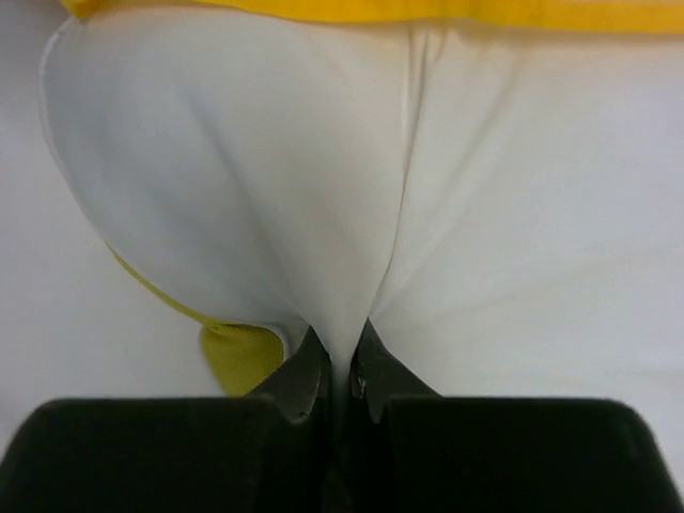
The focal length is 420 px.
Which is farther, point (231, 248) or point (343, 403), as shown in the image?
point (231, 248)

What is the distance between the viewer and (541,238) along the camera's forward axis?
212 mm

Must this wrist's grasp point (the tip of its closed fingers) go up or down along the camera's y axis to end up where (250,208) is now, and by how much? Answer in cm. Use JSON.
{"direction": "up", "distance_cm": 4.7}

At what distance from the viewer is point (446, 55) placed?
0.216m

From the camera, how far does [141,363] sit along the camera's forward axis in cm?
23.8

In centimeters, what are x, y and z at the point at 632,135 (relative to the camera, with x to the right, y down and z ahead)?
(14.8, -6.4, 21.5)

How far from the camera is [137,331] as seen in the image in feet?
0.786

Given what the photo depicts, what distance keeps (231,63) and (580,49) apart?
181mm

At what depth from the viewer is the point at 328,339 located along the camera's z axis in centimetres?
11.7

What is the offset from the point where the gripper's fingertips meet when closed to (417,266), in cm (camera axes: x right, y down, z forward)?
(3.7, -2.0, 6.0)

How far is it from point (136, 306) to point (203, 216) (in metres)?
0.082

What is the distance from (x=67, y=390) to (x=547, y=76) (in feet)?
1.042

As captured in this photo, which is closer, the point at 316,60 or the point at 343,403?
the point at 343,403

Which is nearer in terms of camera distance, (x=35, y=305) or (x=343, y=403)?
(x=343, y=403)

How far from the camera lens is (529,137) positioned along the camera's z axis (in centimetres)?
21.5

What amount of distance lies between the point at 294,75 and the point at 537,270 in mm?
156

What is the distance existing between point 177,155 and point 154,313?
0.093 metres

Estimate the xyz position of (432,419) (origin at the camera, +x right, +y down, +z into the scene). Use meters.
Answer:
(0.007, 0.013, 0.033)

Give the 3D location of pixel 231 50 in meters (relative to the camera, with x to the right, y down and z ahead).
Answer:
(-0.058, -0.105, 0.210)

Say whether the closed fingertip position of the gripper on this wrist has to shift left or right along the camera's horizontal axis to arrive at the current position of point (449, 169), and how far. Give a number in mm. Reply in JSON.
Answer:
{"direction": "right", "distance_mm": 53}

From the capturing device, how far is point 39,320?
24.4 centimetres

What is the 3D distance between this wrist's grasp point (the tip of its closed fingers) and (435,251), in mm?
82

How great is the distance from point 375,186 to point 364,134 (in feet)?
0.088

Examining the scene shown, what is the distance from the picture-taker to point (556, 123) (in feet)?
0.709

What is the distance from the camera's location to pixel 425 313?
0.207 metres
